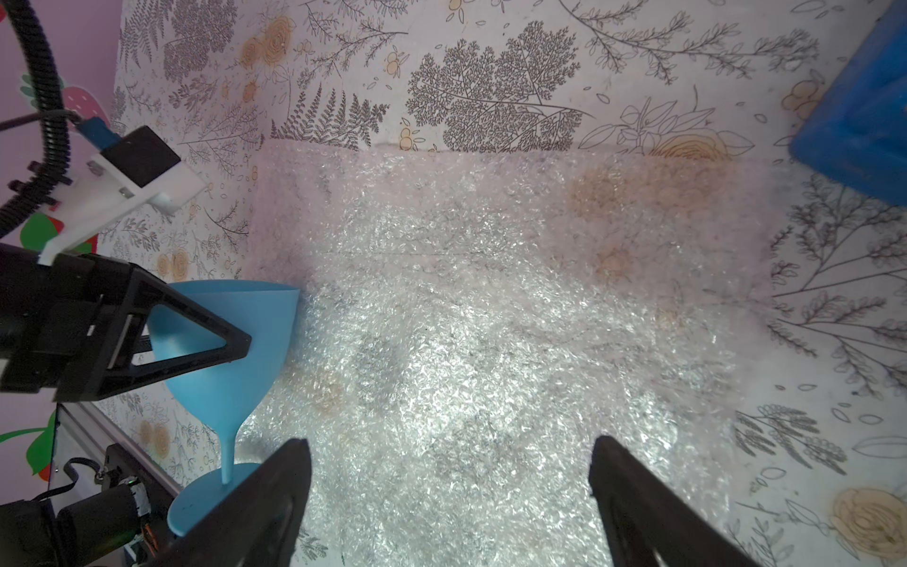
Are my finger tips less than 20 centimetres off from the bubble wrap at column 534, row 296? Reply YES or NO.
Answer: YES
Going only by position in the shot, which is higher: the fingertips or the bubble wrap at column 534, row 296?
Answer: the bubble wrap at column 534, row 296
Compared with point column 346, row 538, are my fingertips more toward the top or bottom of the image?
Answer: top
